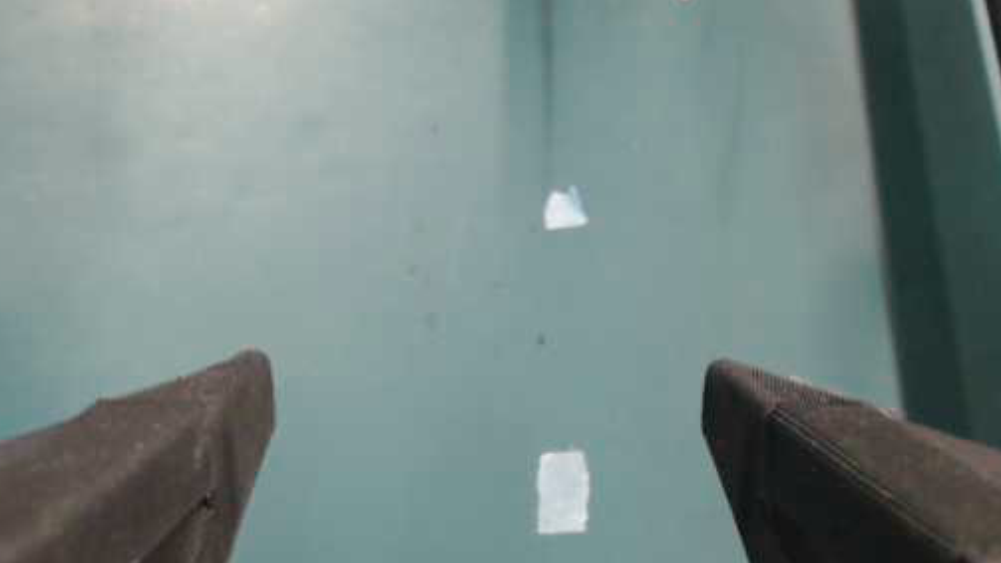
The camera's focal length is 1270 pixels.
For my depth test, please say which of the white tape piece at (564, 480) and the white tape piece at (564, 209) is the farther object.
white tape piece at (564, 209)
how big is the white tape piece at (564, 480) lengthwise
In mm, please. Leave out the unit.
17
